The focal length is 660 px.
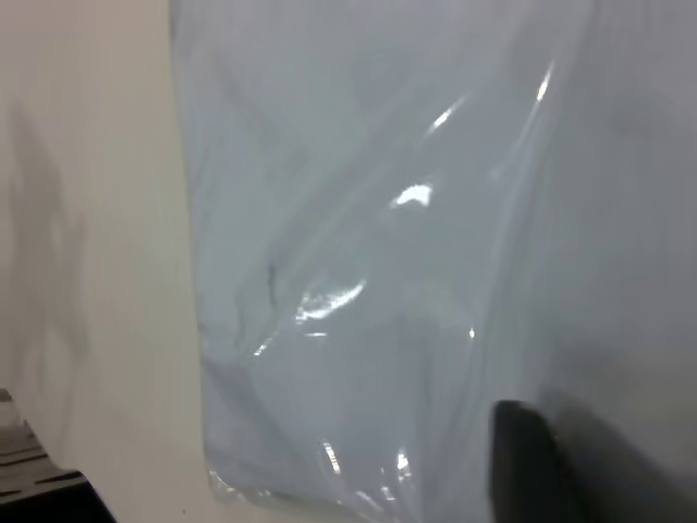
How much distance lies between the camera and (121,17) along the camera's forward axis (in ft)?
0.953

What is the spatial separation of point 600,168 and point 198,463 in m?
0.215

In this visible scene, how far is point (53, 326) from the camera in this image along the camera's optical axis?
403mm

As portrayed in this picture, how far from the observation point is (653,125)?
127mm

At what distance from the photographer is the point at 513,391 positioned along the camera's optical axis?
0.161 meters

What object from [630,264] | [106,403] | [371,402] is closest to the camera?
[630,264]

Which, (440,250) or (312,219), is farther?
(312,219)

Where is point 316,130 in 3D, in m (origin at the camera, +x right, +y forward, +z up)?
(-0.008, 0.205, 0.042)

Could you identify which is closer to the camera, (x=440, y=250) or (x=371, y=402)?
(x=440, y=250)

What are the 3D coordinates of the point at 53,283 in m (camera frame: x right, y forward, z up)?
(-0.171, 0.395, -0.010)

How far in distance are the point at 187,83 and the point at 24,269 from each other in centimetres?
24.0

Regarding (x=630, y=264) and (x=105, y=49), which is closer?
(x=630, y=264)

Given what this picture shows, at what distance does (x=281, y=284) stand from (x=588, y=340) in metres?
0.111

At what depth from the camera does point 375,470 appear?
0.660 ft

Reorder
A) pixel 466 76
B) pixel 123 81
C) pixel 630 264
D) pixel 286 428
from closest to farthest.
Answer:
pixel 630 264, pixel 466 76, pixel 286 428, pixel 123 81

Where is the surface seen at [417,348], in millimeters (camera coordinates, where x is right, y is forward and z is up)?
(21, 181, -22)

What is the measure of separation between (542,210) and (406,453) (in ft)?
0.270

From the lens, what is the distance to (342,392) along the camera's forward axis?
20.9cm

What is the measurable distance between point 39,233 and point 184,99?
0.193 m

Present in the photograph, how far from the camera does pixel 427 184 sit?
17.2cm

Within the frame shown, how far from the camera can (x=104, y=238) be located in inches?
13.15

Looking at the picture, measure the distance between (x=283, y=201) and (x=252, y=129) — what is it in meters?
0.030

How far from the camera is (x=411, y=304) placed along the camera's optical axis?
18.2 cm
